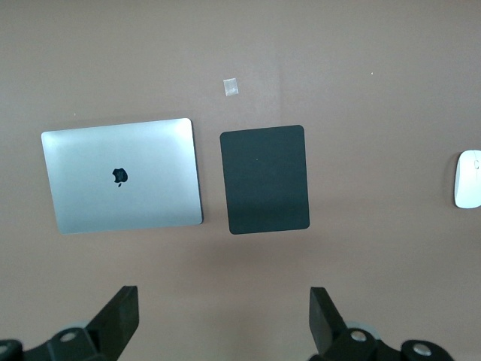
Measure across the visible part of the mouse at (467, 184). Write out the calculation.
True size ≈ 11.2 cm
Endpoints: (467, 150), (467, 207)
Size in pixels = 207 - 150 = 57 px
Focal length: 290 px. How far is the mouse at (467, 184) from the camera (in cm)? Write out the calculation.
Depth = focal length · true size / size in pixels = 290 · 11.2 / 57 = 57.0 cm
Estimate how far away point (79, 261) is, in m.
0.626
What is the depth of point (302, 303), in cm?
62.2
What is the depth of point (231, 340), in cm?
64.5
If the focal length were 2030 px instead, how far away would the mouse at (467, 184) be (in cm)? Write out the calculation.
Depth = focal length · true size / size in pixels = 2030 · 11.2 / 57 = 398.9 cm
